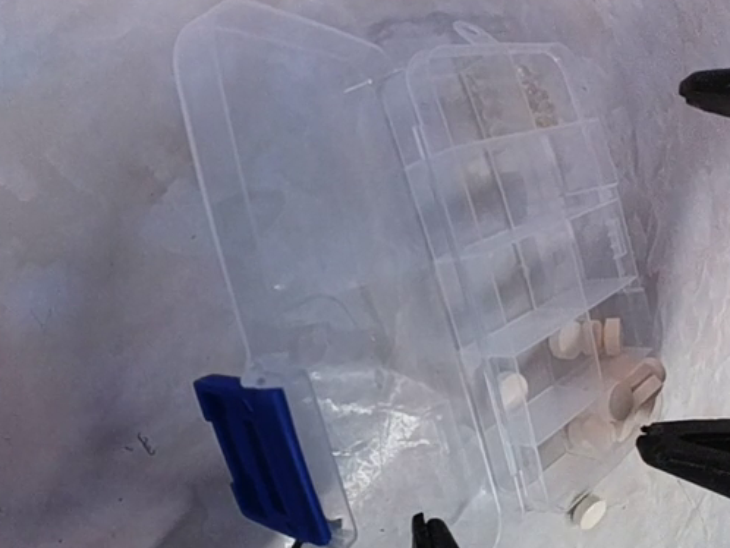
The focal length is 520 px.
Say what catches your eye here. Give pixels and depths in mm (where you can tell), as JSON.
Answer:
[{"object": "clear lid", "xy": [293, 224]}, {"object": "clear pill box", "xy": [519, 167]}, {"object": "pills", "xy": [572, 337], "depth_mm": 155}]

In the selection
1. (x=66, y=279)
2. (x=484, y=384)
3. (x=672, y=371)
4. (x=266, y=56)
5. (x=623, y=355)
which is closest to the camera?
(x=66, y=279)

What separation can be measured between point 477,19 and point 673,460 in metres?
0.144

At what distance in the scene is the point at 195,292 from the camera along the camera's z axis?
0.105 meters

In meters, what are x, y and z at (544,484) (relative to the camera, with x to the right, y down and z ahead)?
(0.056, 0.066, 0.147)

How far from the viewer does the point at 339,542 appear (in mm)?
70

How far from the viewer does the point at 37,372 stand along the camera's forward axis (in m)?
0.088

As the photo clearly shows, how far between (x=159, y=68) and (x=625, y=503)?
20.9 centimetres

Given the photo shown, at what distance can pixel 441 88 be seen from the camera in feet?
0.459

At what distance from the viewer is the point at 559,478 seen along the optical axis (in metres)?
0.150

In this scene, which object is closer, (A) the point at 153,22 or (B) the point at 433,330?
(A) the point at 153,22

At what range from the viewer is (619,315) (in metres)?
0.171

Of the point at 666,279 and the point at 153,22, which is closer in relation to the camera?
the point at 153,22

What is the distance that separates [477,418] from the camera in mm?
136

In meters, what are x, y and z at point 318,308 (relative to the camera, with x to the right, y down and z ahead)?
(-0.010, 0.008, 0.117)

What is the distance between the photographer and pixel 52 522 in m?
0.085

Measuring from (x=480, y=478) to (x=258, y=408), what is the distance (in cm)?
9.3

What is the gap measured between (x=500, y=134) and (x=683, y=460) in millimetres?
107
